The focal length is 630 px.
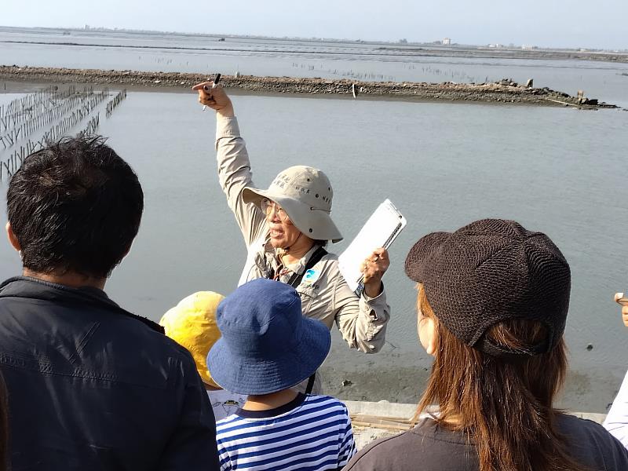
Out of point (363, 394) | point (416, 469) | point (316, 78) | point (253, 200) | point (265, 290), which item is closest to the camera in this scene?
point (416, 469)

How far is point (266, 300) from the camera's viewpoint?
1651 mm

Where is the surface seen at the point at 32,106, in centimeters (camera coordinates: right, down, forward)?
(-777, -357, 1753)

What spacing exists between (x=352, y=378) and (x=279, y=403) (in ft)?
9.17

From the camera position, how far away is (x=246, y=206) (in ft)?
9.29

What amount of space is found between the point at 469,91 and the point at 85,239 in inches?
1109

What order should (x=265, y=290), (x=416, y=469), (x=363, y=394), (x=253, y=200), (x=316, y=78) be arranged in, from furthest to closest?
(x=316, y=78) → (x=363, y=394) → (x=253, y=200) → (x=265, y=290) → (x=416, y=469)

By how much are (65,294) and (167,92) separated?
913 inches

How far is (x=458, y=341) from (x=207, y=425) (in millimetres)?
544

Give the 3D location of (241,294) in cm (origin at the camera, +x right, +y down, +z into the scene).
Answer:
(-19, 16, 169)

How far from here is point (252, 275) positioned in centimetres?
256

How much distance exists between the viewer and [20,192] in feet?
4.52

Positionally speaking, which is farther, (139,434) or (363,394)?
(363,394)

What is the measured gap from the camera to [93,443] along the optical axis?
1231 millimetres

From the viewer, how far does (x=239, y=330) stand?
1.62 m

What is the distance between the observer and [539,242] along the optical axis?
1256 mm

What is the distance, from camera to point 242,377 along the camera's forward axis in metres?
1.63

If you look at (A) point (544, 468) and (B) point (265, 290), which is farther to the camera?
(B) point (265, 290)

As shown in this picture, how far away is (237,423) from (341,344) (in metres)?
3.19

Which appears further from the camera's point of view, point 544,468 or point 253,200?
point 253,200

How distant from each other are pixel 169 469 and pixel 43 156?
28.7 inches

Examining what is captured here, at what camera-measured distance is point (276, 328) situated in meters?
1.63

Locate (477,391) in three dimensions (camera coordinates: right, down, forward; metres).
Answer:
(0.31, 0.30, 1.21)
